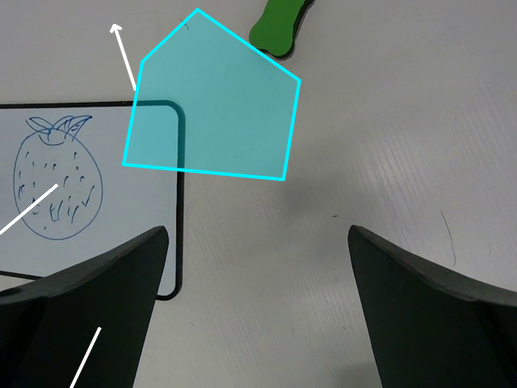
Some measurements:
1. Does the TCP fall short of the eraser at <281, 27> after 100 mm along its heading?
yep
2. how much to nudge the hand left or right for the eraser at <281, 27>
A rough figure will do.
right: 21 mm
